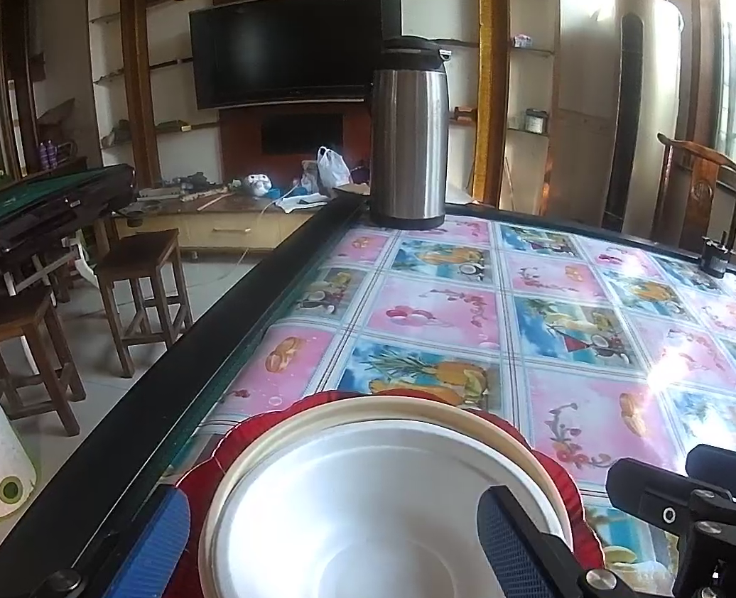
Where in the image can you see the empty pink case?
This photo doesn't show any empty pink case.
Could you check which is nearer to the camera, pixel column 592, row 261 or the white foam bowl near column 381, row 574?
the white foam bowl near column 381, row 574
